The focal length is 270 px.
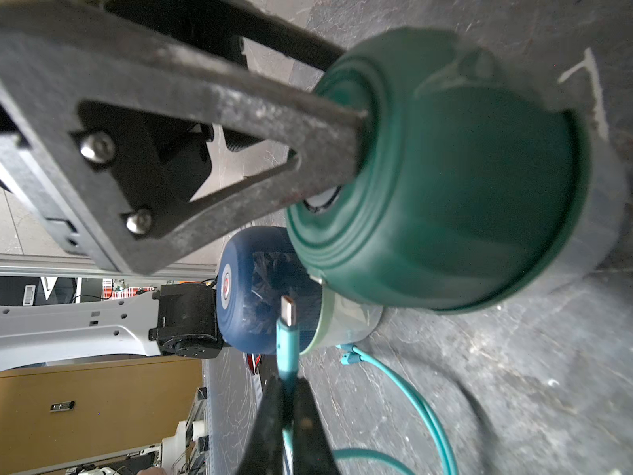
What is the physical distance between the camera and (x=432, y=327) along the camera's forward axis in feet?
0.577

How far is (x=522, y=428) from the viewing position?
0.134 m

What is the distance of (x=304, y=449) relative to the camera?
0.062 metres

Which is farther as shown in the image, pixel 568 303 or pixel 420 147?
pixel 568 303

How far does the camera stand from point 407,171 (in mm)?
67

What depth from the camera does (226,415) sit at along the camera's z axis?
539mm

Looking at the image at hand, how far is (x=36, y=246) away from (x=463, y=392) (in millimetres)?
808

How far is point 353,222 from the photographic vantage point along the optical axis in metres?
0.075

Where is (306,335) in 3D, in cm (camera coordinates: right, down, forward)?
(-0.8, 6.0, 17.6)

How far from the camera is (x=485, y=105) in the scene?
0.069m

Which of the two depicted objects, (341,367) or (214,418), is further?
(214,418)

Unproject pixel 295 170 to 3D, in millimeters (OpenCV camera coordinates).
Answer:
(-6, -17, 71)

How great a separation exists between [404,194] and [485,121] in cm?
2.5

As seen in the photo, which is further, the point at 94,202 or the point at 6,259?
the point at 6,259

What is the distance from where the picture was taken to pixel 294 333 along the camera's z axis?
0.276 ft

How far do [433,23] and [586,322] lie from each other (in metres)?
0.192
